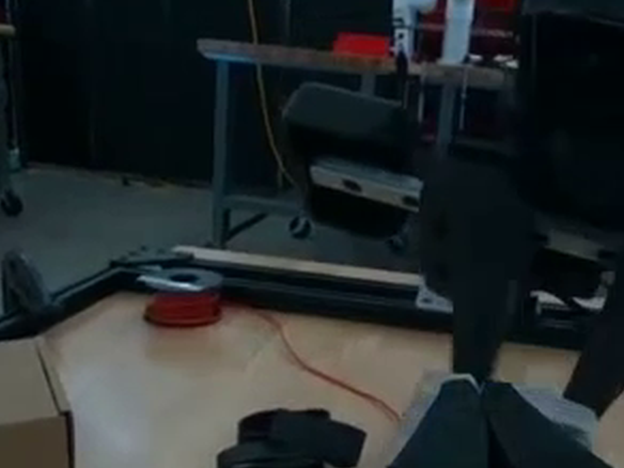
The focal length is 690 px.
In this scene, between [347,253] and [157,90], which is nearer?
[347,253]

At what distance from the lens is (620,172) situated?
0.185m

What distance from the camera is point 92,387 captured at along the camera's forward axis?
48.2 cm

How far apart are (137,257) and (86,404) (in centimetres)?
28.1

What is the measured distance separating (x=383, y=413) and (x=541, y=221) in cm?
29.1

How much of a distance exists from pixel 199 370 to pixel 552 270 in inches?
13.74

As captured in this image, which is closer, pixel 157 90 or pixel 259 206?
pixel 259 206

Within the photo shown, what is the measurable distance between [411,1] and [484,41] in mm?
321

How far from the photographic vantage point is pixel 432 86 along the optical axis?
2799mm

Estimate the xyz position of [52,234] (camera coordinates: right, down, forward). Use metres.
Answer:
(-1.219, 0.012, 3.550)

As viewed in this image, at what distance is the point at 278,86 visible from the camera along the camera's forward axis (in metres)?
3.790

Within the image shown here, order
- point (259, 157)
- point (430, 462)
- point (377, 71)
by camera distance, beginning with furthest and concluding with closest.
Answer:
point (259, 157) → point (377, 71) → point (430, 462)

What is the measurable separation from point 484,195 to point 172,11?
4.875 meters

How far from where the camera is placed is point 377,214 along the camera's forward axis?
0.236m

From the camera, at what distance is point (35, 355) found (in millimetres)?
404

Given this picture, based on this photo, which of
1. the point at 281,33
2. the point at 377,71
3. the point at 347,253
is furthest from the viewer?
the point at 281,33

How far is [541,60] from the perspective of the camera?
181mm

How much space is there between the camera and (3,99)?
3836mm

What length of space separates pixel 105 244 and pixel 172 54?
71.53 inches

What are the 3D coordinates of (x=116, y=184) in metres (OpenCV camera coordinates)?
(-1.252, -0.308, 4.830)

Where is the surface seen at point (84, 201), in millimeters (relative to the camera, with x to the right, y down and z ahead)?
(-1288, -172, 4278)

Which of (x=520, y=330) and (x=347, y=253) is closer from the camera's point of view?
(x=520, y=330)

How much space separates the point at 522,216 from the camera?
18.1 centimetres
